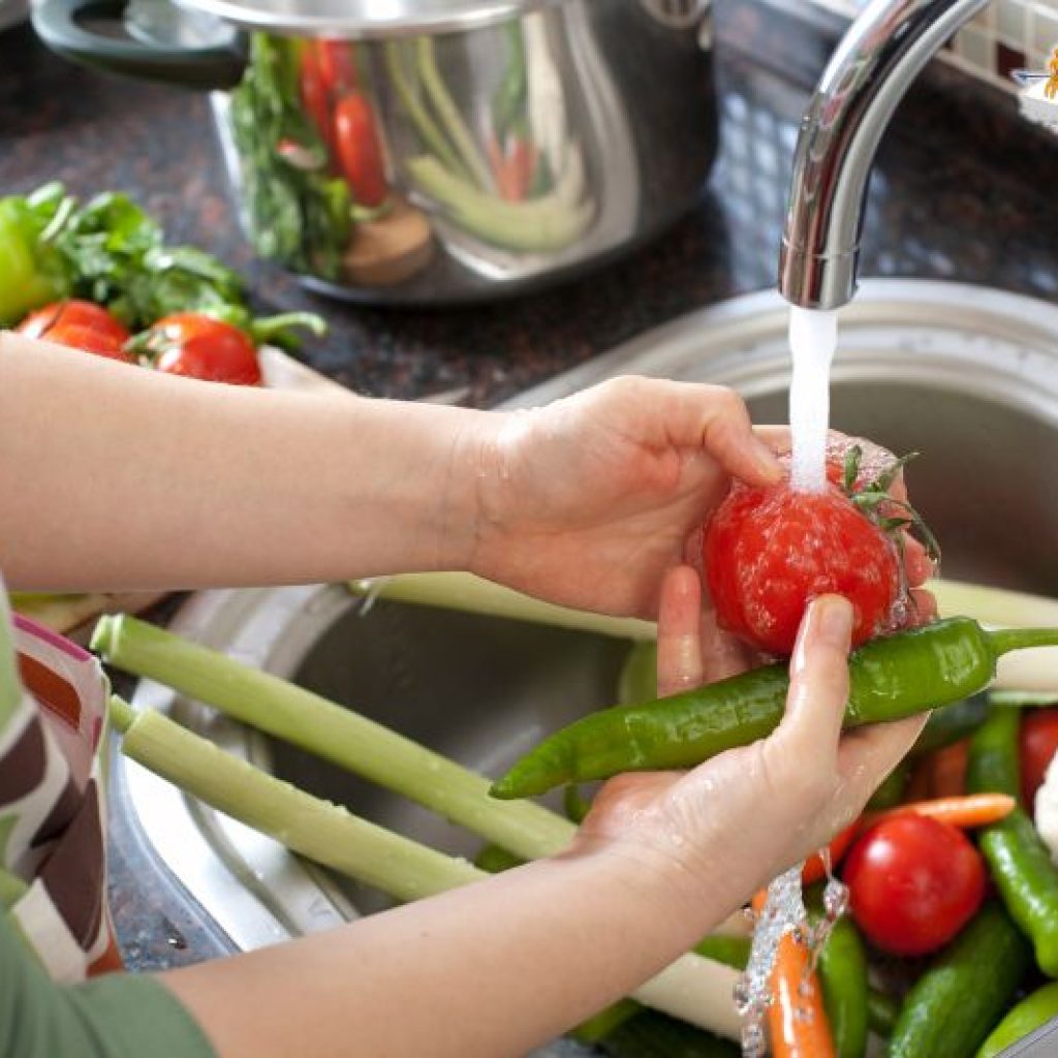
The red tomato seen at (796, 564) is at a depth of 1.009 m.
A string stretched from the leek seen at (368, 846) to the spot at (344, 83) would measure 0.368 m.
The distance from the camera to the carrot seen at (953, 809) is 1.183 m.
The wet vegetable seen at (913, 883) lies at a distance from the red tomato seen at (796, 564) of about 0.214 m.
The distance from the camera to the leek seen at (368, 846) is 1.135 m.
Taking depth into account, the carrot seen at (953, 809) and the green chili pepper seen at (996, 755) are 0.040 m apart.
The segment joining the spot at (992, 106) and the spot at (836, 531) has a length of 0.434 m.
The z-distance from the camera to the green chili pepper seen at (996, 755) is 1.207 m.
